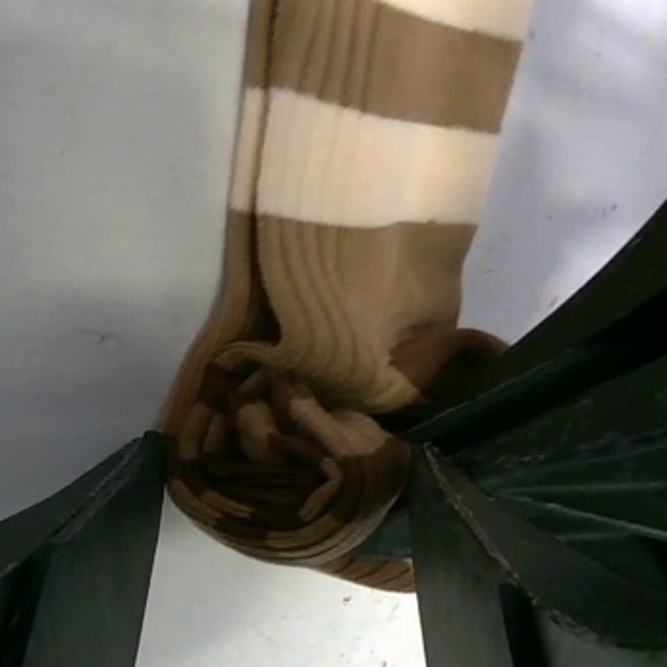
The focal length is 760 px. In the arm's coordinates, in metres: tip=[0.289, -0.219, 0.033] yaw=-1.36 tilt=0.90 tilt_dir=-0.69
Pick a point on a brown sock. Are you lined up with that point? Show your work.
Brown sock: at (388, 8)
Going straight down, the gripper lands at: (255, 443)
Error right in the image: about 0.041 m
Error up in the image: about 0.083 m
Image right, in the arm's axes = (cos(yaw), sin(yaw)) = (cos(-1.36), sin(-1.36)) = (0.209, -0.978)
Image up, in the arm's axes = (-sin(yaw), cos(yaw)) = (0.978, 0.209)
Move = error right * image right + error up * image up = 0.041 * (0.209, -0.978) + 0.083 * (0.978, 0.209) = (0.090, -0.023) m
New position = tip + move = (0.289, -0.219) + (0.090, -0.023) = (0.379, -0.242) m
Distance to move = sqrt(0.090^2 + (-0.023)^2) = 0.093 m
Lined up (within 0.02 m)? 0.093 >= 0.02, so no
